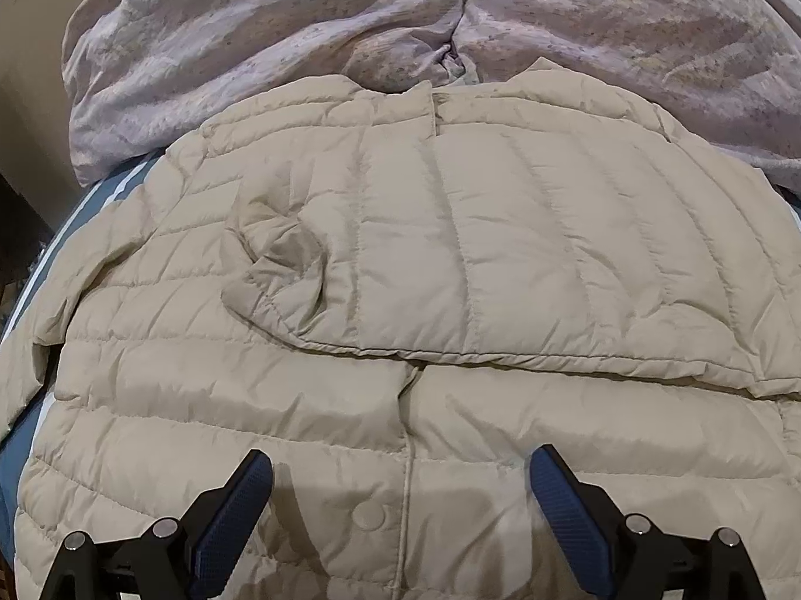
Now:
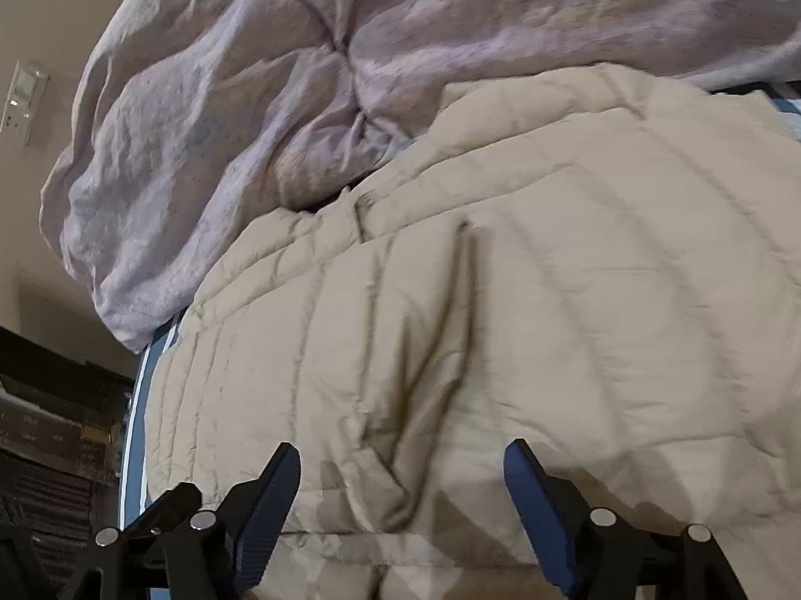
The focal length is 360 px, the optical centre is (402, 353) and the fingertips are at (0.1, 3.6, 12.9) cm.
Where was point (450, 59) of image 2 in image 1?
[552, 43]
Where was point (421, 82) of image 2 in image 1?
[520, 45]
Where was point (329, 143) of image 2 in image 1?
[414, 50]
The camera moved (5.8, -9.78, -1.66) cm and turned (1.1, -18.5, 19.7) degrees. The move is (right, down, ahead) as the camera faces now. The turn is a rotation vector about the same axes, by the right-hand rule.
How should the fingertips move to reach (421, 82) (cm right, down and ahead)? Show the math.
Same point in image 1: (520, 45)
Lens distortion: large, but it mostly cancels out here
Without the rotation = (520, 45) rotated by (-1.1, 18.5, -19.7) degrees = (531, -23)
Disparity in x = 531 - 421 = 110 px
Pixels from centre = 531 - 402 = 129 px
Depth = (focal length · move right - pixels from centre · move ahead) / disparity = (360 · 5.8 - 129 · (-1.66)) / 110 = (2088 - (-214.14)) / 110 = 2302.14 / 110 = 20.9 cm
Right of the camera ≈ 1.4 cm
Down from the camera ≈ -20.0 cm
Offset = (right, down, depth) - fingertips = (1.4, -20.0, 20.9) - (0.1, 3.6, 12.9) = (1.3, -23.6, 8.0) cm
Between the fingers? no
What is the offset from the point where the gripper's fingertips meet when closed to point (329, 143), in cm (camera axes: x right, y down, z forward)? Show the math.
Same point in image 1: (414, 50)
Lens distortion: too large to triangulate
Estimated depth ≈ 26.9 cm
Right of the camera ≈ -6.3 cm
Down from the camera ≈ -18.1 cm
Offset = (right, down, depth) - fingertips = (-6.3, -18.1, 26.9) - (0.1, 3.6, 12.9) = (-6.4, -21.7, 14.0) cm
Between the fingers? no
